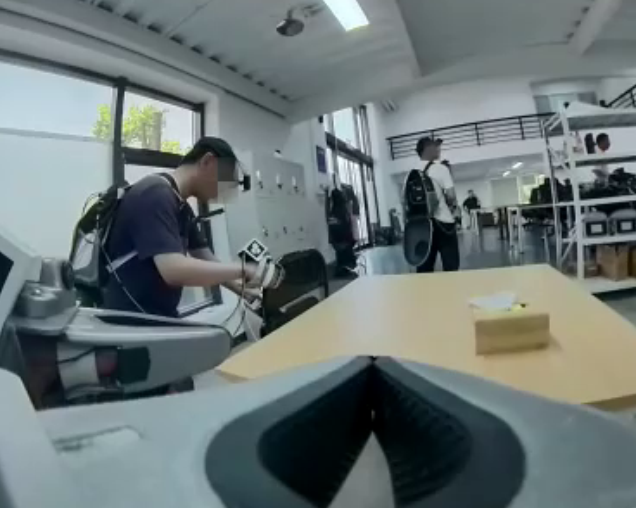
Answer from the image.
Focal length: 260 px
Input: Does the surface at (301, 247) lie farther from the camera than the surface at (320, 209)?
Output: No
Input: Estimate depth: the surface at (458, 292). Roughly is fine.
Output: About 0.9 metres
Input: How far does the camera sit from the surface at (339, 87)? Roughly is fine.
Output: About 2.8 metres
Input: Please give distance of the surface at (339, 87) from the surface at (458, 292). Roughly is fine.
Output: About 3.0 metres
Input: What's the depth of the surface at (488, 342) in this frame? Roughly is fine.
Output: About 0.4 metres
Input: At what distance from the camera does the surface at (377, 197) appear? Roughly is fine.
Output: About 5.2 metres
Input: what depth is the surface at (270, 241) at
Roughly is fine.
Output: About 2.4 metres
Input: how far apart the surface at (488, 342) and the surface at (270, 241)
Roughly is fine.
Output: About 2.2 metres
